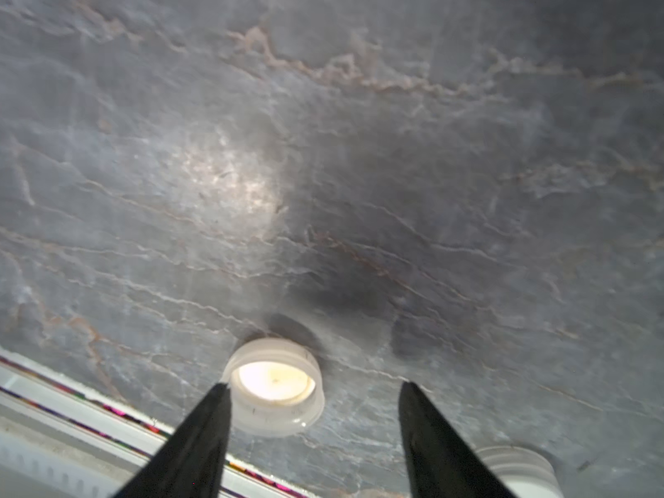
Judging by eye, point (511, 278) is 0.092 m from the camera.
The range from the camera to the upturned cap at pixel (274, 389) is 0.121 m.
Measured in 3D, the distance from the upturned cap at pixel (274, 389) to point (622, 24) is 0.146 m.
In this photo, of point (234, 244) and point (339, 39), the more distant one is point (234, 244).
